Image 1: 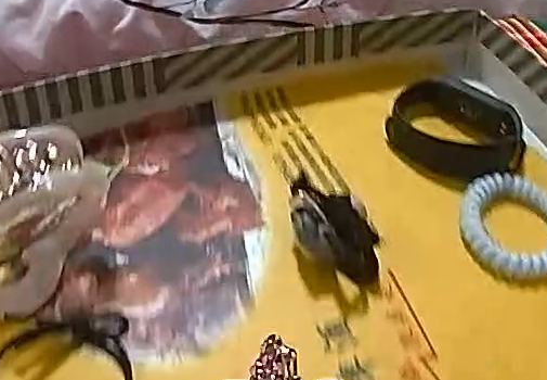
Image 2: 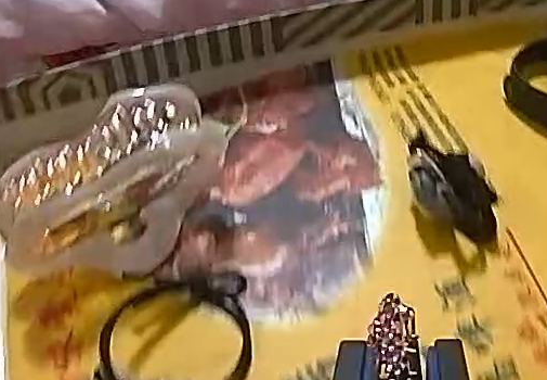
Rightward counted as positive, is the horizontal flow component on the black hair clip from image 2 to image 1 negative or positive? Negative.
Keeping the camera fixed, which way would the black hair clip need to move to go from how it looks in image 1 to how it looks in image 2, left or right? Right.
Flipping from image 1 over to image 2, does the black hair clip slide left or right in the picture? Right.
